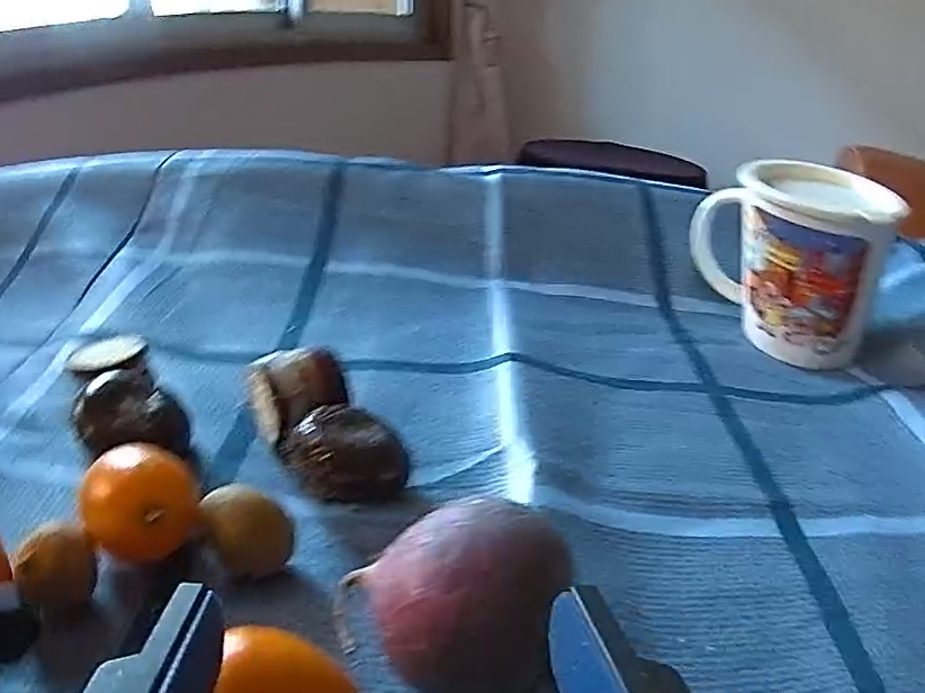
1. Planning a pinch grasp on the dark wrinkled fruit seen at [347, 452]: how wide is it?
About 4.3 cm
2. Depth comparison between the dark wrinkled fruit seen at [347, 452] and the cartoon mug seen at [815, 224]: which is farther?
The cartoon mug
